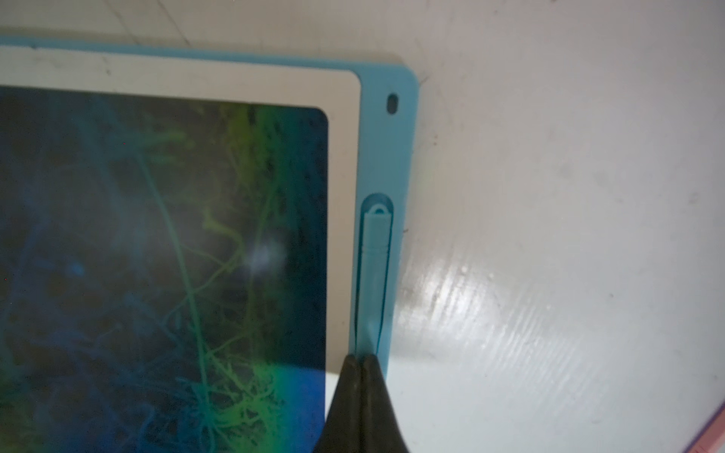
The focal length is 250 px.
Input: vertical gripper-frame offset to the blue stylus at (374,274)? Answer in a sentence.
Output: To bring the jaws onto the blue stylus at (374,274) vertically in the wrist view, the gripper should travel 1.4 in up.
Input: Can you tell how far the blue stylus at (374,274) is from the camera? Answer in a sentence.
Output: The distance between the camera and the blue stylus at (374,274) comes out to 3.3 in.
